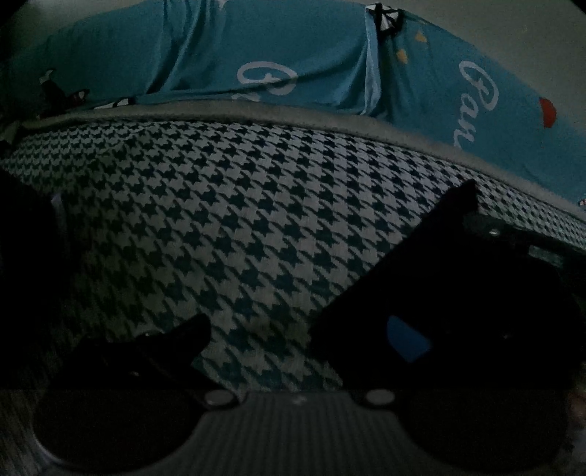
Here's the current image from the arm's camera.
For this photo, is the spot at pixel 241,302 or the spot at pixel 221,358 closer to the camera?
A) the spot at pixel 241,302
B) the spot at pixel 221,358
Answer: B
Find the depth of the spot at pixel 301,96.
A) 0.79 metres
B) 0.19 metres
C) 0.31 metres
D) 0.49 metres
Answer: C
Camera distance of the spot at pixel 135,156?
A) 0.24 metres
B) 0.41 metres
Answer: A
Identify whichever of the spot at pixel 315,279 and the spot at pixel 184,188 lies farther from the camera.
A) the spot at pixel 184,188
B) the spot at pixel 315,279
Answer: A
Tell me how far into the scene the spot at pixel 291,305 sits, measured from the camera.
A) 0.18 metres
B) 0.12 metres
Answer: A
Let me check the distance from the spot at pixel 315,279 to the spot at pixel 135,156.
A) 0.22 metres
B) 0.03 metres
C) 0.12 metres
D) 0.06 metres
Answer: A
